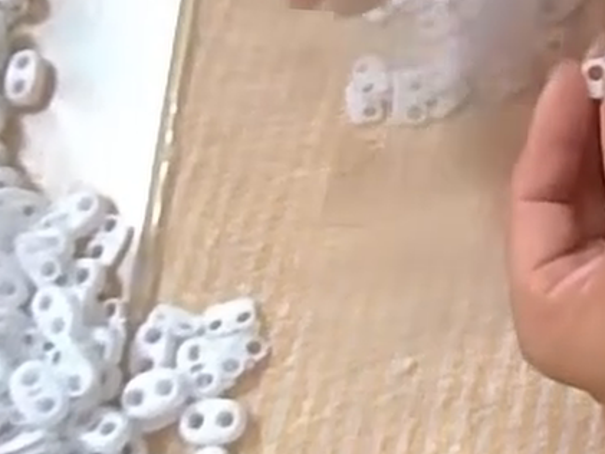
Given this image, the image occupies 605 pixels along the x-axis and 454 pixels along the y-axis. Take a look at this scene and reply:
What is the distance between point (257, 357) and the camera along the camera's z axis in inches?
15.13

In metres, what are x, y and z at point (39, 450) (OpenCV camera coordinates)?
(-0.084, 0.072, 0.378)

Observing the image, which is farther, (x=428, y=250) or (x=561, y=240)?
(x=428, y=250)

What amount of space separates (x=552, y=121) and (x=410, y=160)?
0.275ft

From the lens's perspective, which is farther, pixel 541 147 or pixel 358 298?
pixel 358 298

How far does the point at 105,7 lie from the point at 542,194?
8.45 inches

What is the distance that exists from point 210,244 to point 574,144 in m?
0.148

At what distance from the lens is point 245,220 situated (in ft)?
1.318

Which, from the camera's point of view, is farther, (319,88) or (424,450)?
(319,88)

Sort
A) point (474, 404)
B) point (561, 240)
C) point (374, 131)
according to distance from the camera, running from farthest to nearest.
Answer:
point (374, 131), point (474, 404), point (561, 240)

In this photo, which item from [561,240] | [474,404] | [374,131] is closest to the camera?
[561,240]

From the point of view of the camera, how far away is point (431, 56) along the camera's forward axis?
39.6 cm

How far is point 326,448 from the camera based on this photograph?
14.58 inches

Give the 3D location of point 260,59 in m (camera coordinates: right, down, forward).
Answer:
(-0.015, -0.064, 0.419)

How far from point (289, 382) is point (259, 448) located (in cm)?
2.4

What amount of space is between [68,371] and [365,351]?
9.7 cm

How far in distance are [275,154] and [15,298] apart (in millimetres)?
101

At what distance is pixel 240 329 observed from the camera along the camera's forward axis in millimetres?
387

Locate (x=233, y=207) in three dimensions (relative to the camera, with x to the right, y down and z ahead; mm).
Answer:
(-24, -7, 405)

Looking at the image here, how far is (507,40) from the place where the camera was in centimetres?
38.9

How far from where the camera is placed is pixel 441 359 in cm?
36.7

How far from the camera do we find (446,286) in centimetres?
37.3

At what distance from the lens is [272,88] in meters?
0.415
